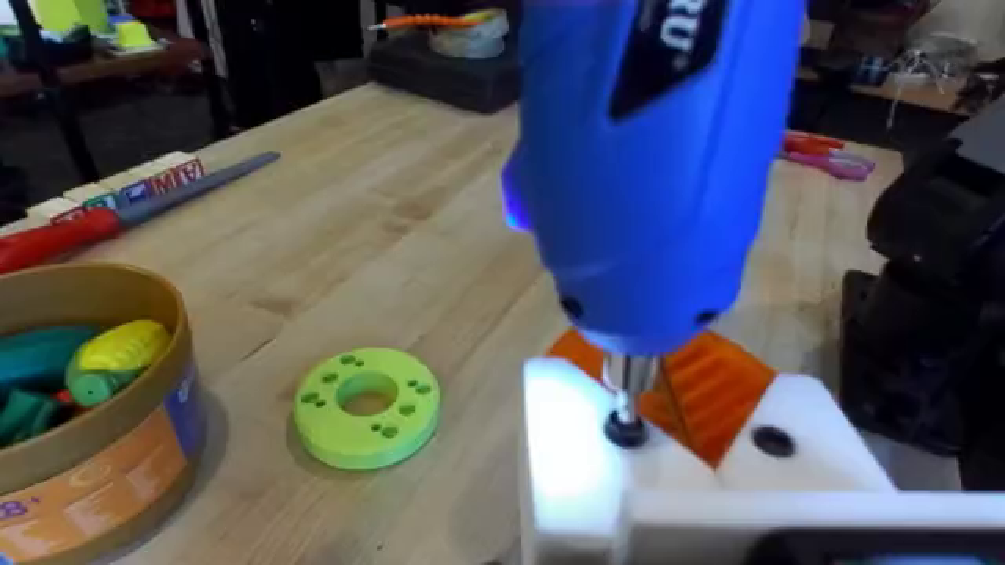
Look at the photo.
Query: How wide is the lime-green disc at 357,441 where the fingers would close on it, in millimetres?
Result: About 85 millimetres, judging by the image.
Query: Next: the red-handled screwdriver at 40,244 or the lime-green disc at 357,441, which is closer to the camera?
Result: It's the lime-green disc.
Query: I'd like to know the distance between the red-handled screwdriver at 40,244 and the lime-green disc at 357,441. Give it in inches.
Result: 13.5 inches or so.
